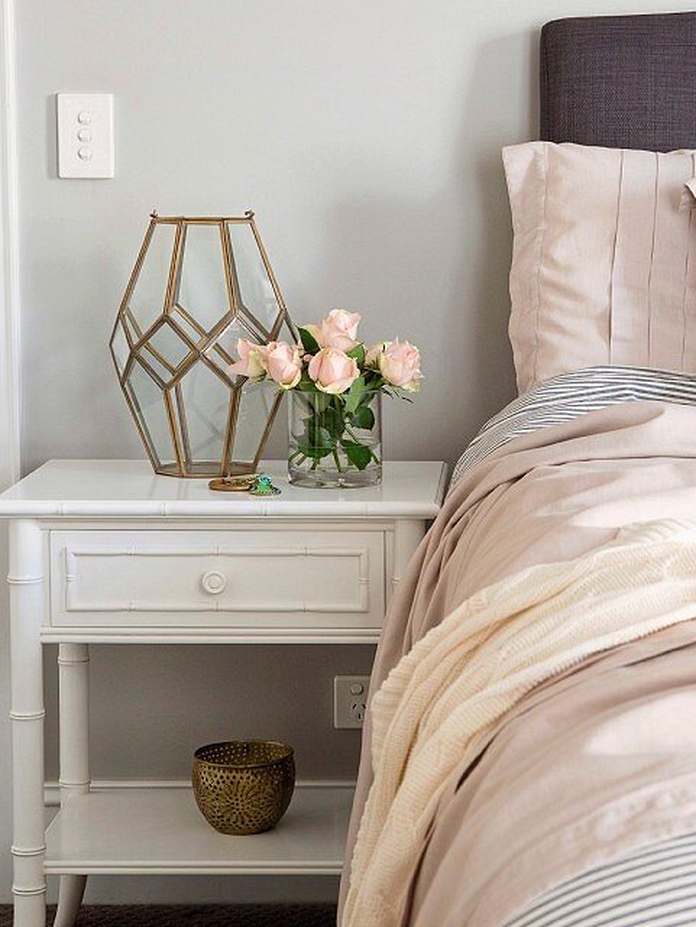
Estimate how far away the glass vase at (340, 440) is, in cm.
206.6
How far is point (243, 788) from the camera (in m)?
2.004
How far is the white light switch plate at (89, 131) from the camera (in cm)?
225.2
